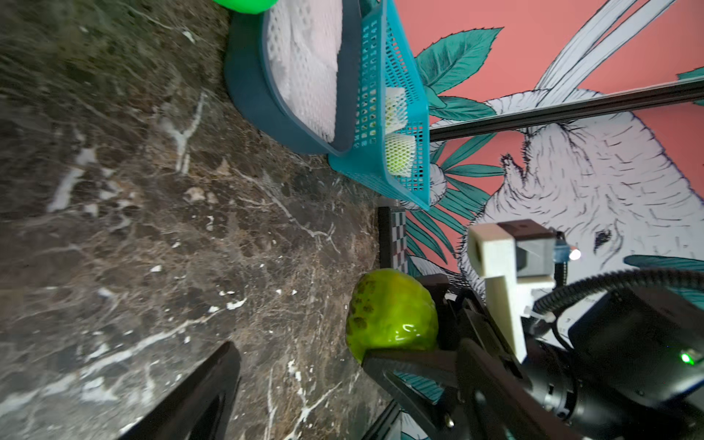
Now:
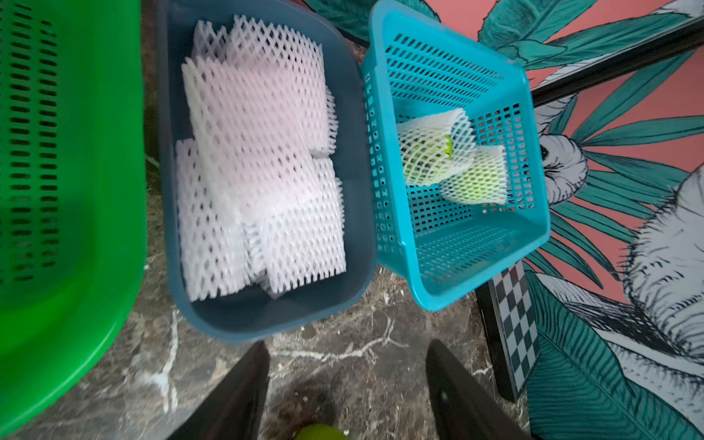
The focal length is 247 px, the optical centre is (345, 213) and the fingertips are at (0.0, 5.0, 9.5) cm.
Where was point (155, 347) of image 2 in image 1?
[182, 109]
